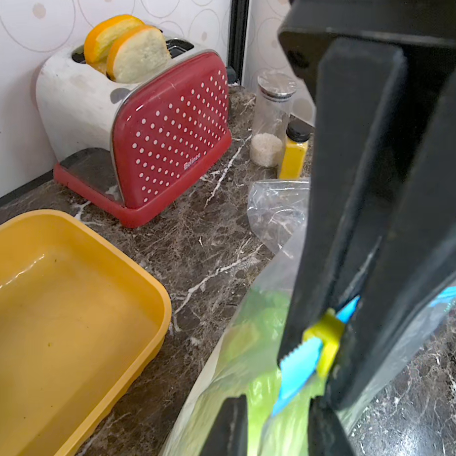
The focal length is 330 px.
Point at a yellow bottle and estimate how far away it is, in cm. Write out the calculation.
Position in the image: (298, 129)
Edges: (289, 179), (300, 120)
Size in pixels = √((300 - 289)² + (179 - 120)²) = 60 px
True size ≈ 10.3 cm
Distance = focal length · true size / size in pixels = 330 · 10.3 / 60 = 56.7 cm
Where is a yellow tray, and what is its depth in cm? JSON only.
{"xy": [39, 295], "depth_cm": 42.7}
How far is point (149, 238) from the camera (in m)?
0.516
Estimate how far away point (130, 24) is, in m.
0.449
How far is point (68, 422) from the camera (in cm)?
35.5
